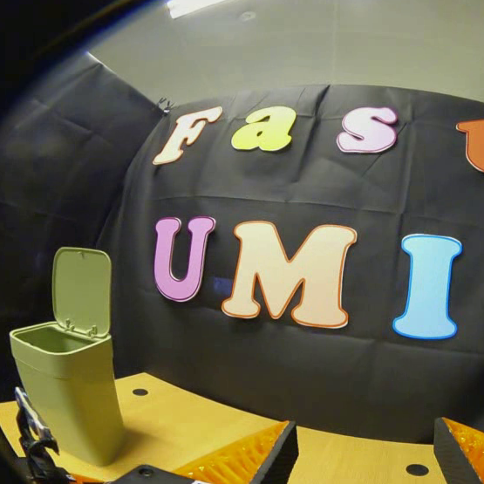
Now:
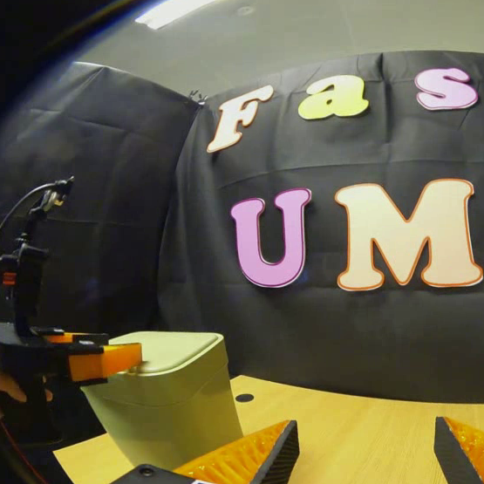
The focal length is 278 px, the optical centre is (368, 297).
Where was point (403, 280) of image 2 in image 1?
[275, 314]
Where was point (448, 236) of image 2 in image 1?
[322, 280]
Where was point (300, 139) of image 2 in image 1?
[223, 168]
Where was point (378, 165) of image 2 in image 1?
[278, 204]
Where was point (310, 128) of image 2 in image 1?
[235, 158]
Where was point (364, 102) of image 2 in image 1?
[288, 138]
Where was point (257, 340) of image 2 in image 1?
[159, 344]
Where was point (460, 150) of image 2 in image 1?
[356, 197]
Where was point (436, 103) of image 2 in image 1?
[352, 145]
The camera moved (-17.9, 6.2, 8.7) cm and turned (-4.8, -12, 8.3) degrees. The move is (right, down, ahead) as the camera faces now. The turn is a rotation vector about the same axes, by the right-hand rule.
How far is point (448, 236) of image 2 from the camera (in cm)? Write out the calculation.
In image 1: (322, 280)
Lens distortion: too large to triangulate
Estimated depth ≈ 65.4 cm
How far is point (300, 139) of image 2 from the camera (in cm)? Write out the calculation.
In image 1: (223, 168)
Lens distortion: too large to triangulate
Estimated depth ≈ 72.0 cm
